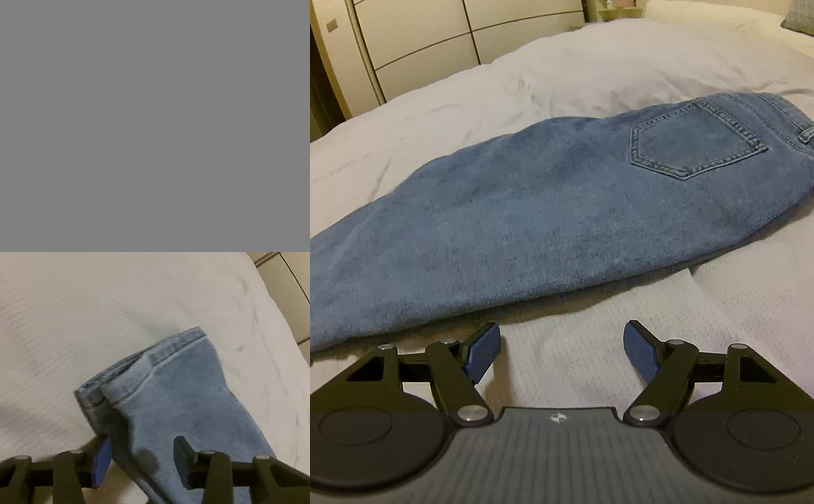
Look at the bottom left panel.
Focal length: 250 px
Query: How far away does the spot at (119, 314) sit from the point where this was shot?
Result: about 0.220 m
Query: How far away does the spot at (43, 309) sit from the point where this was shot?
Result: about 0.162 m
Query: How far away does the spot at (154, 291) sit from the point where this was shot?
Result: about 0.285 m
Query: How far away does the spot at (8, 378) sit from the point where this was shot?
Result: about 0.125 m
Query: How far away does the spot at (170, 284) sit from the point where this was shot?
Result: about 0.328 m
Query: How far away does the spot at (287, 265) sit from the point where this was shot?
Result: about 2.101 m
